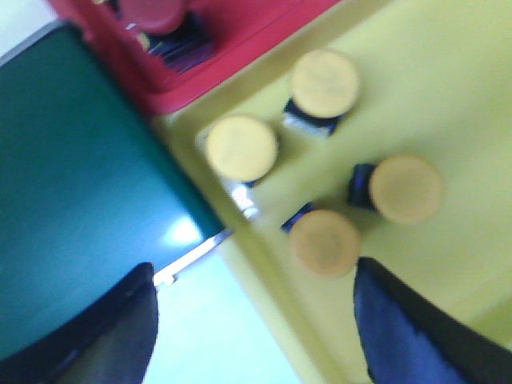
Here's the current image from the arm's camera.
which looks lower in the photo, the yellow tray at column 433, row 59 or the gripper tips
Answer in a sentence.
In the photo, the gripper tips appear lower than the yellow tray at column 433, row 59.
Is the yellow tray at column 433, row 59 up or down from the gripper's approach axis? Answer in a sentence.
For pointing at the yellow tray at column 433, row 59, the required vertical shift in the end effector's frame is up.
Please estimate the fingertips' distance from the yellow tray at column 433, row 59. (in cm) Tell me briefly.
Roughly 23.9 cm.
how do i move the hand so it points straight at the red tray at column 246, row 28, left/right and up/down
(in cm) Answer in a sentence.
The move is 0.7 cm to the left and 7.6 cm up.
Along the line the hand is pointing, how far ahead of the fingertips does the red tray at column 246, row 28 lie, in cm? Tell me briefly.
About 20.7 cm along the axis.
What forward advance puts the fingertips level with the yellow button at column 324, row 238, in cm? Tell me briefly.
Close to 9.0 cm.
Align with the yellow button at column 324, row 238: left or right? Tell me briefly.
Going by the photo, right.
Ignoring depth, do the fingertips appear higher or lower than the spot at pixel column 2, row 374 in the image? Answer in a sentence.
The fingertips are higher in the image.
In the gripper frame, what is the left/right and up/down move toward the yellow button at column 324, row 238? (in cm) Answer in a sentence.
The sideways and vertical offset from the gripper's axis to the yellow button at column 324, row 238 is 3.6 cm to the right and 3.2 cm down.
